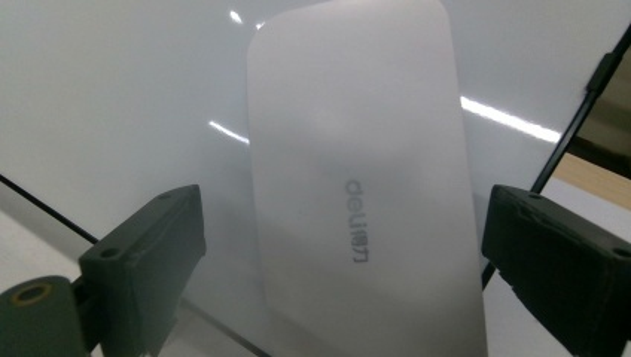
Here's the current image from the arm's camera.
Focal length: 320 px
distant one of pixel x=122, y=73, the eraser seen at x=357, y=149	Pixel x=122, y=73
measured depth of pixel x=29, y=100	15 cm
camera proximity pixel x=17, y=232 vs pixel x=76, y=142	Pixel x=76, y=142
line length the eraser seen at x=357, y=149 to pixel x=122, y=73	11 cm
